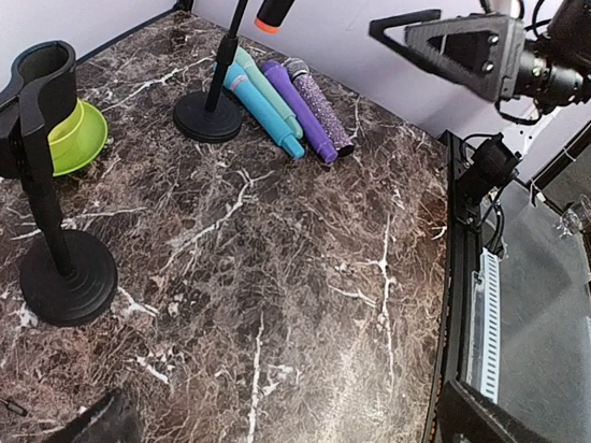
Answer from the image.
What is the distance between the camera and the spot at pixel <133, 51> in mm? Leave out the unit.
589
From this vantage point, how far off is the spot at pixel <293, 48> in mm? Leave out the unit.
823
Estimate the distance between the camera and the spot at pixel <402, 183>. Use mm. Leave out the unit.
639
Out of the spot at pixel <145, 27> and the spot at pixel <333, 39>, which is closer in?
spot at pixel <145, 27>
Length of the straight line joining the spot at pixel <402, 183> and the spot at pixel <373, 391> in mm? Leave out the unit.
375
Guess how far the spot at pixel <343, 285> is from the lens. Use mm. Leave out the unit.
465
